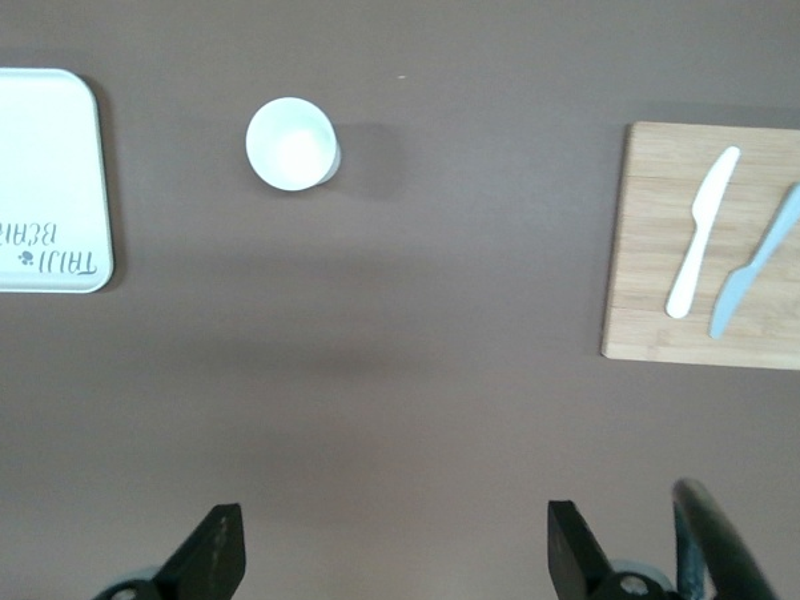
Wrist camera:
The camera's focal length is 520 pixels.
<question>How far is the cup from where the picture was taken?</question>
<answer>approximately 49.1 centimetres</answer>
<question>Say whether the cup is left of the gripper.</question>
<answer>yes</answer>
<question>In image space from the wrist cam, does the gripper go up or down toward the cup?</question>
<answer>up</answer>
